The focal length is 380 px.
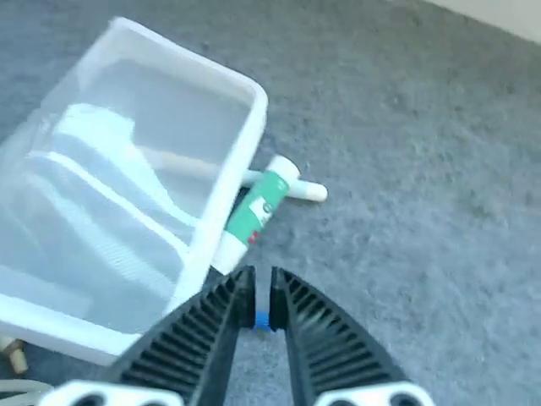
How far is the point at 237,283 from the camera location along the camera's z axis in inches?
4.55

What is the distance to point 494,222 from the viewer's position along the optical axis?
288 mm

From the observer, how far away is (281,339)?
222 millimetres

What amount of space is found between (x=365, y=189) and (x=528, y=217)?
132mm

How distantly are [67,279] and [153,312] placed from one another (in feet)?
0.171

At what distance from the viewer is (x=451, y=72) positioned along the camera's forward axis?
0.363m

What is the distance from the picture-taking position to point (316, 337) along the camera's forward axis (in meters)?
0.093

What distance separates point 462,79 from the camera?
361 mm

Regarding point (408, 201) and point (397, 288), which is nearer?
point (397, 288)

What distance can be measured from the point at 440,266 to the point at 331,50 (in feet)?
0.699

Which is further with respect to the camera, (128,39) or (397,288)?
(128,39)

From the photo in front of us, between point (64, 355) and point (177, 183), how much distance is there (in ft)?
0.387

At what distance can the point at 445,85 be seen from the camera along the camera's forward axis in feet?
1.157

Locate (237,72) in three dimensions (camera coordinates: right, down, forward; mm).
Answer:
(-36, -109, 317)

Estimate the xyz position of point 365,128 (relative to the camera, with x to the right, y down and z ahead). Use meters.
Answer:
(0.070, -0.061, 0.311)

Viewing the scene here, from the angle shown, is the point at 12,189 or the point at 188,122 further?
the point at 188,122

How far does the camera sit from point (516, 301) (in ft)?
0.853

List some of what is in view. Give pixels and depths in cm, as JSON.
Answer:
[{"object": "green-and-white glue stick", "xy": [258, 208], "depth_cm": 23.3}, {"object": "thin white stick", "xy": [299, 190], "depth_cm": 26.1}]
